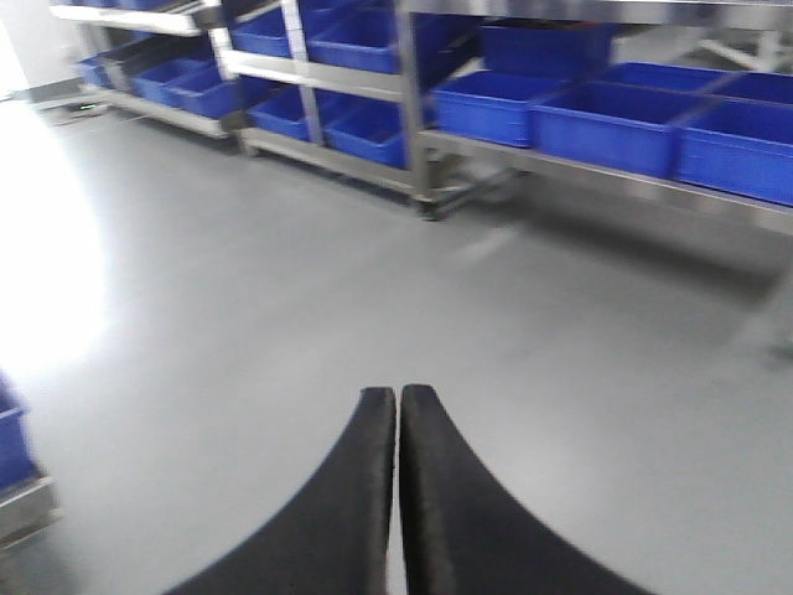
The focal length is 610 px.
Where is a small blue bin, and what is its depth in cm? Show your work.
Position in the image: (607, 124)
Edge pixels: (535, 116), (676, 136)
Size in pixels = √((676 − 535)² + (136 − 116)²) = 142 px
Actual size ≈ 44.3 cm
Distance from the camera = focal length × actual size / size in pixels = 610 × 44.3 / 142 = 190.3 cm
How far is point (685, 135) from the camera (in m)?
1.663
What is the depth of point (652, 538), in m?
1.211
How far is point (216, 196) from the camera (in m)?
2.954
